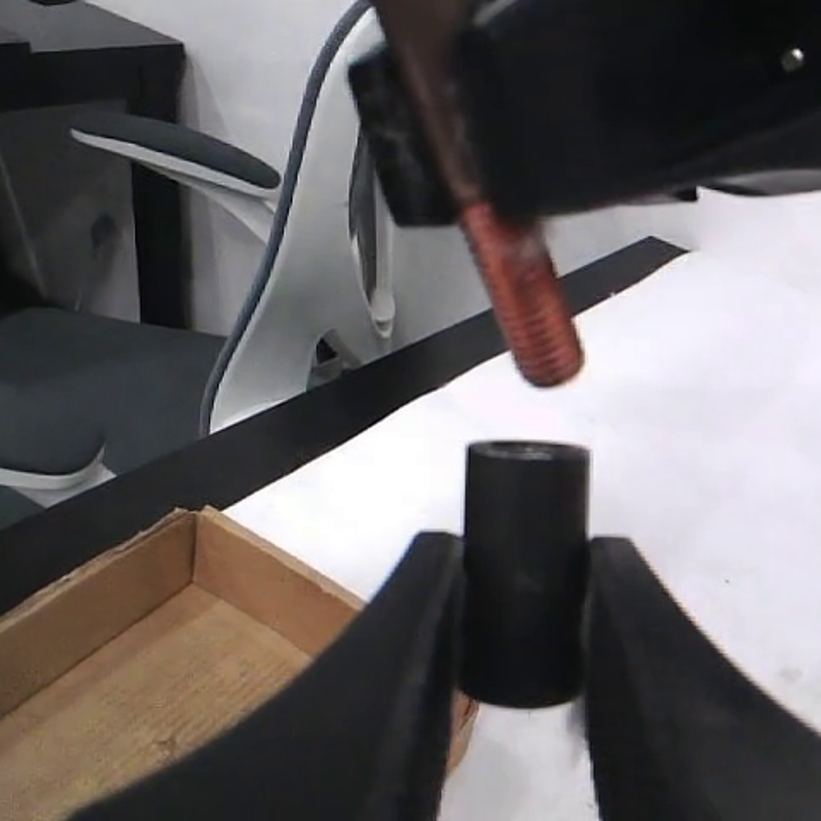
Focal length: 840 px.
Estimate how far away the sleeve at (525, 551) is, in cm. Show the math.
Real size ≈ 3.4 cm
Edges: (523, 707), (528, 442)
Size in the image = √((528 - 523)² + (707 - 442)²) = 265 px
Depth = focal length · real size / size in the image = 840 · 3.4 / 265 = 10.8 cm
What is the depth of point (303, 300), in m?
0.63
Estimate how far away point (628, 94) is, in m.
0.10
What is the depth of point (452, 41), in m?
0.09
